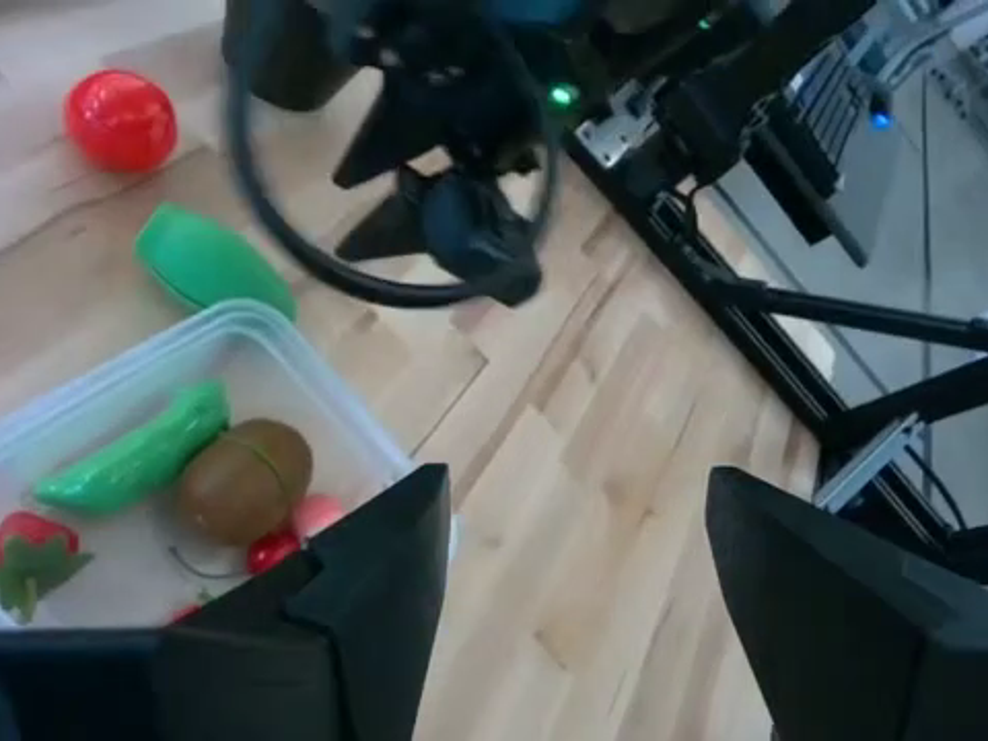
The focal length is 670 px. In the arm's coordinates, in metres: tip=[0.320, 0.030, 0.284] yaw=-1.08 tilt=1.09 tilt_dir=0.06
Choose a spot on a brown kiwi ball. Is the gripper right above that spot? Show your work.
Brown kiwi ball: pixel (241, 484)
Going straight down, the gripper lands at: (154, 699)
Offset right in the picture ~ 0.001 m
Offset up in the picture ~ 0.085 m
Picture right, in the arm's axes = (cos(yaw), sin(yaw)) = (cos(-1.08), sin(-1.08)) = (0.471, -0.882)
Picture up, in the arm's axes = (-sin(yaw), cos(yaw)) = (0.882, 0.471)
Move = offset right * picture right + offset up * picture up = 0.001 * (0.471, -0.882) + 0.085 * (0.882, 0.471) = (0.075, 0.039) m
Goal = tip + move = (0.320, 0.030) + (0.075, 0.039) = (0.395, 0.069) m
Length of the move = sqrt(0.075**2 + 0.039**2) = 0.085 m
Lined up (within 0.02 m)? 0.085 >= 0.02, so no
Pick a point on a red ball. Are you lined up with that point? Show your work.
Red ball: pixel (118, 106)
Going straight down, the gripper lands at: (154, 699)
Offset right in the picture ~ -0.110 m
Offset up in the picture ~ 0.273 m
Picture right, in the arm's axes = (cos(yaw), sin(yaw)) = (cos(-1.08), sin(-1.08)) = (0.471, -0.882)
Picture up, in the arm's axes = (-sin(yaw), cos(yaw)) = (0.882, 0.471)
Move = offset right * picture right + offset up * picture up = -0.110 * (0.471, -0.882) + 0.273 * (0.882, 0.471) = (0.189, 0.226) m
Goal = tip + move = (0.320, 0.030) + (0.189, 0.226) = (0.509, 0.256) m
Length of the move = sqrt(0.189**2 + 0.226**2) = 0.295 m
Lined up (within 0.02 m)? 0.295 >= 0.02, so no
